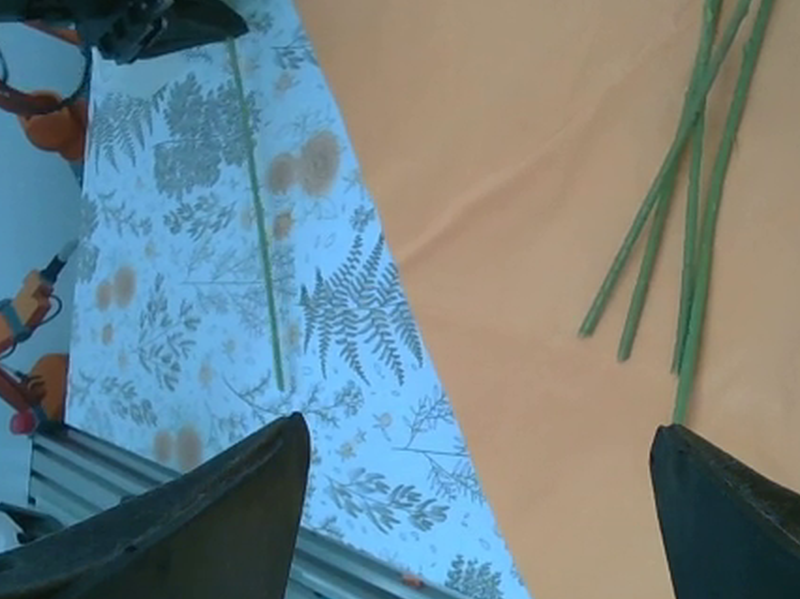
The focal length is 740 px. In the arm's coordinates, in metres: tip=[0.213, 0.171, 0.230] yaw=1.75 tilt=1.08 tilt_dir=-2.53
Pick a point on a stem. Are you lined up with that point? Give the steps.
Stem: pixel (752, 53)
Going straight down, the gripper lands at: (795, 412)
Error right in the picture ≈ -0.014 m
Error up in the picture ≈ 0.161 m
Picture right, in the arm's axes = (cos(yaw), sin(yaw)) = (cos(1.75), sin(1.75)) = (-0.178, 0.984)
Picture up, in the arm's axes = (-sin(yaw), cos(yaw)) = (-0.984, -0.178)
Move = error right * picture right + error up * picture up = -0.014 * (-0.178, 0.984) + 0.161 * (-0.984, -0.178) = (-0.156, -0.042) m
Target = tip + move = (0.213, 0.171) + (-0.156, -0.042) = (0.057, 0.129) m
Length of the move = sqrt((-0.156)^2 + (-0.042)^2) = 0.162 m
Lined up (within 0.02 m)? 0.162 >= 0.02, so no
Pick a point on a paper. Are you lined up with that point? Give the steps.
Paper: pixel (506, 36)
Going straight down, the gripper lands at: (795, 412)
Error right in the picture ≈ -0.150 m
Error up in the picture ≈ 0.209 m
Picture right, in the arm's axes = (cos(yaw), sin(yaw)) = (cos(1.75), sin(1.75)) = (-0.178, 0.984)
Picture up, in the arm's axes = (-sin(yaw), cos(yaw)) = (-0.984, -0.178)
Move = error right * picture right + error up * picture up = -0.150 * (-0.178, 0.984) + 0.209 * (-0.984, -0.178) = (-0.179, -0.185) m
Target = tip + move = (0.213, 0.171) + (-0.179, -0.185) = (0.034, -0.014) m
Length of the move = sqrt((-0.179)^2 + (-0.185)^2) = 0.257 m
Lined up (within 0.02 m)? 0.257 >= 0.02, so no
